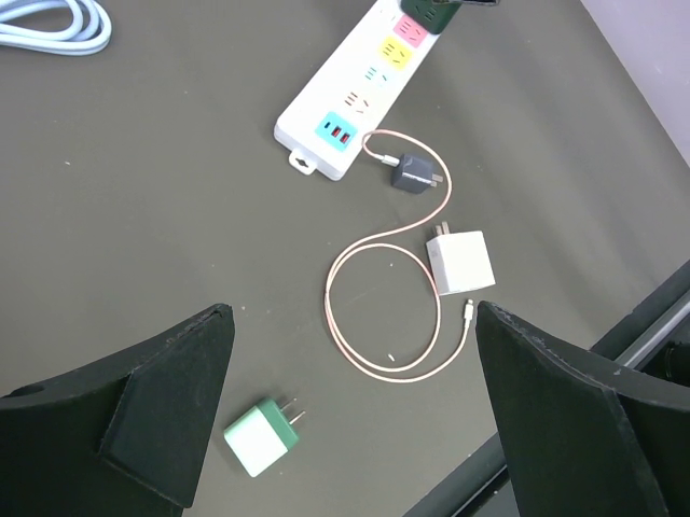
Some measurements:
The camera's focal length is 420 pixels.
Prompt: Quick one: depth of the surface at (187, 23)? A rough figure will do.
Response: Estimated at 42 cm.

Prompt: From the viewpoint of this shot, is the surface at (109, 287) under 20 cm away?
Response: No

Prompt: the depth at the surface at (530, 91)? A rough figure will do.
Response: 55 cm from the camera.

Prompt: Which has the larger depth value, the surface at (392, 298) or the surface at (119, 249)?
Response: The surface at (392, 298) lies farther out.

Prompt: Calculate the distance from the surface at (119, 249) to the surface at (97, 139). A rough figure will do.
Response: Roughly 10 cm.

